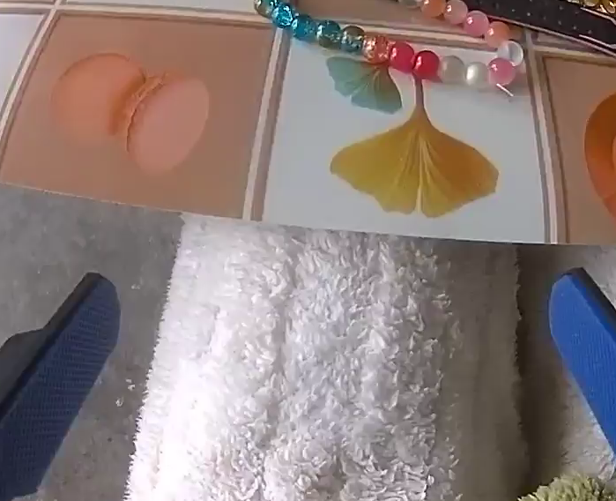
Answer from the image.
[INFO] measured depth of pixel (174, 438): 183 mm
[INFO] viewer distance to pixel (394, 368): 175 mm
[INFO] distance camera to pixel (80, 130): 177 mm
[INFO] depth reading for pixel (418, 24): 192 mm
